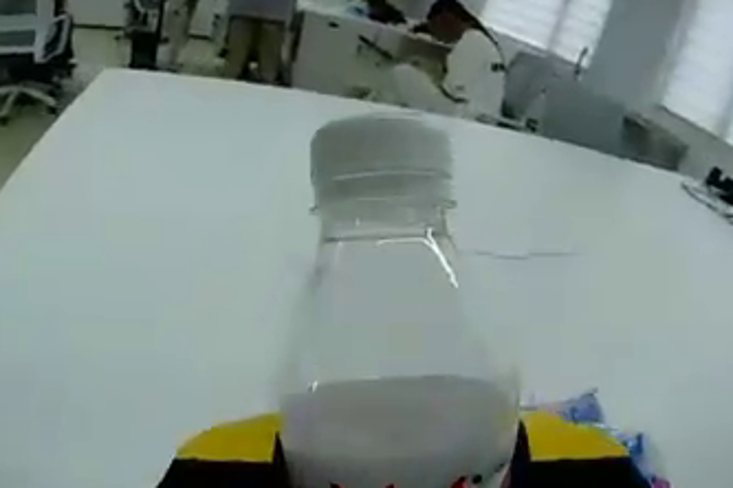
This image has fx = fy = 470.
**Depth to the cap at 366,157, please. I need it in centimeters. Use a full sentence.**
The cap at 366,157 lies at roughly 9.3 cm from the camera.

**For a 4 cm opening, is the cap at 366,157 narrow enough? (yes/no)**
yes

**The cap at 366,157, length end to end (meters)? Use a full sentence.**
The estimated length of the cap at 366,157 is 0.029 m.

